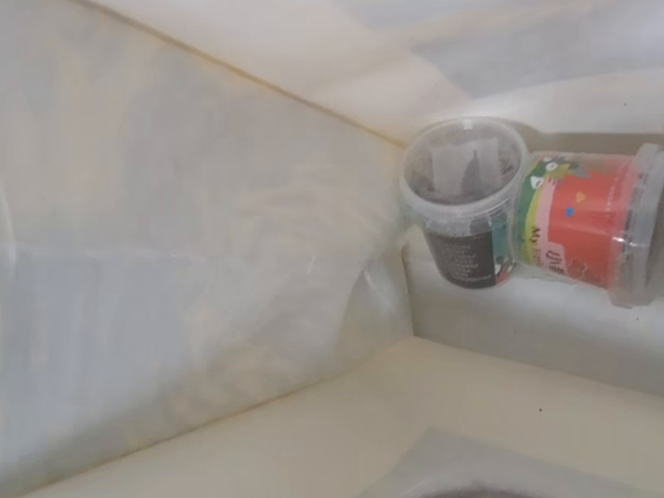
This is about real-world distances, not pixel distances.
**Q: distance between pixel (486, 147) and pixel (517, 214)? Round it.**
about 4 cm

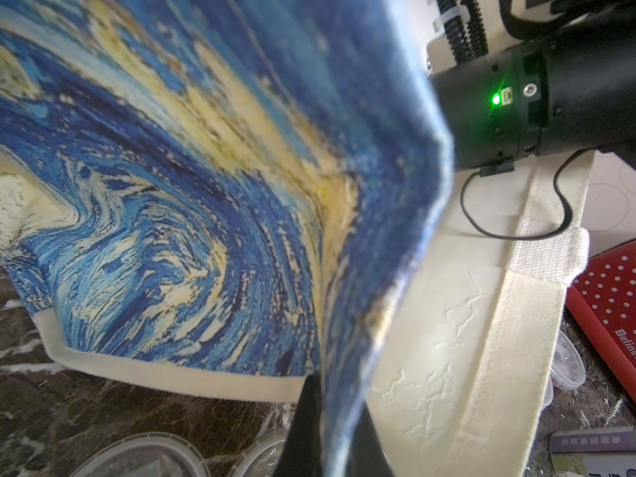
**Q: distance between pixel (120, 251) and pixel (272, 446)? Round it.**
about 17 cm

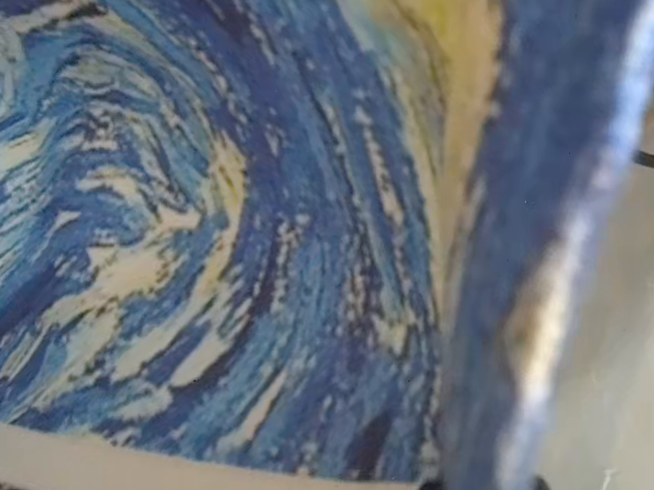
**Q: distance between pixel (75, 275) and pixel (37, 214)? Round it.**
about 2 cm

